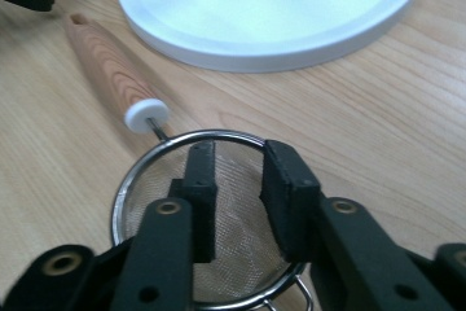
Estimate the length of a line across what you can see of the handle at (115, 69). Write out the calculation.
Physical size ~ 2.2 cm
Edge pixels: (95, 84), (130, 59)
Size in the image = sqrt((130 - 95)**2 + (84 - 59)**2) = 43 px
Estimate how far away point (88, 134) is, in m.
0.152
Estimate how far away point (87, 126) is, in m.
0.155
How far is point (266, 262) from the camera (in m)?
0.111
